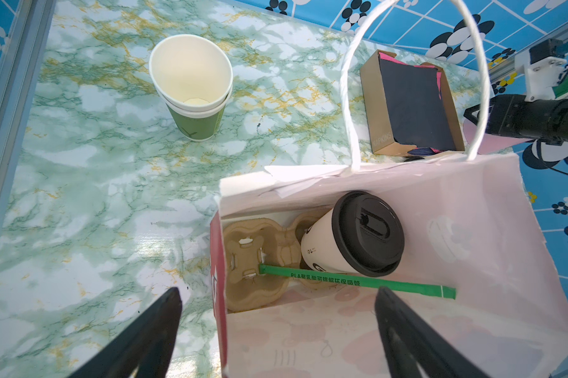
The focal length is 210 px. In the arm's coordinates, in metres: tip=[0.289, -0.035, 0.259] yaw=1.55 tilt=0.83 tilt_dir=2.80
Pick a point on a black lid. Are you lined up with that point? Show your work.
Black lid: pixel (366, 225)
Where the gripper would land if lowered vertically: (220, 264)
Error right in the image ≈ 0.131 m
Error up in the image ≈ 0.042 m
Image right, in the arm's axes = (cos(yaw), sin(yaw)) = (cos(1.55), sin(1.55)) = (0.021, 1.000)
Image up, in the arm's axes = (-sin(yaw), cos(yaw)) = (-1.000, 0.021)
Move = error right · image right + error up · image up = 0.131 · (0.021, 1.000) + 0.042 · (-1.000, 0.021) = (-0.039, 0.132) m
Goal = tip + move = (0.289, -0.035) + (-0.039, 0.132) = (0.250, 0.097) m
Length of the move = √((-0.039)² + 0.132²) = 0.138 m
Lined up (within 0.02 m)? 0.138 ≥ 0.02, so no
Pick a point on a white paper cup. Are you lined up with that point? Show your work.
White paper cup: pixel (189, 65)
Where the gripper would land if lowered vertically: (220, 264)
Error right in the image ≈ -0.065 m
Error up in the image ≈ 0.233 m
Image right, in the arm's axes = (cos(yaw), sin(yaw)) = (cos(1.55), sin(1.55)) = (0.021, 1.000)
Image up, in the arm's axes = (-sin(yaw), cos(yaw)) = (-1.000, 0.021)
Move = error right · image right + error up · image up = -0.065 · (0.021, 1.000) + 0.233 · (-1.000, 0.021) = (-0.234, -0.060) m
Goal = tip + move = (0.289, -0.035) + (-0.234, -0.060) = (0.055, -0.095) m
Length of the move = √((-0.234)² + (-0.060)²) = 0.242 m
Lined up (within 0.02 m)? 0.242 ≥ 0.02, so no
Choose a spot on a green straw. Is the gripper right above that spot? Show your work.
Green straw: pixel (432, 290)
Where the gripper would land if lowered vertically: (220, 264)
Error right in the image ≈ 0.180 m
Error up in the image ≈ -0.016 m
Image right, in the arm's axes = (cos(yaw), sin(yaw)) = (cos(1.55), sin(1.55)) = (0.021, 1.000)
Image up, in the arm's axes = (-sin(yaw), cos(yaw)) = (-1.000, 0.021)
Move = error right · image right + error up · image up = 0.180 · (0.021, 1.000) + (-0.016) · (-1.000, 0.021) = (0.020, 0.180) m
Goal = tip + move = (0.289, -0.035) + (0.020, 0.180) = (0.309, 0.145) m
Length of the move = √(0.020² + 0.180²) = 0.181 m
Lined up (within 0.02 m)? 0.181 ≥ 0.02, so no
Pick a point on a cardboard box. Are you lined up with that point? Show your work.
Cardboard box: pixel (385, 145)
Where the gripper would land if lowered vertically: (220, 264)
Error right in the image ≈ 0.318 m
Error up in the image ≈ 0.213 m
Image right, in the arm's axes = (cos(yaw), sin(yaw)) = (cos(1.55), sin(1.55)) = (0.021, 1.000)
Image up, in the arm's axes = (-sin(yaw), cos(yaw)) = (-1.000, 0.021)
Move = error right · image right + error up · image up = 0.318 · (0.021, 1.000) + 0.213 · (-1.000, 0.021) = (-0.206, 0.322) m
Goal = tip + move = (0.289, -0.035) + (-0.206, 0.322) = (0.083, 0.287) m
Length of the move = √((-0.206)² + 0.322²) = 0.382 m
Lined up (within 0.02 m)? 0.382 ≥ 0.02, so no
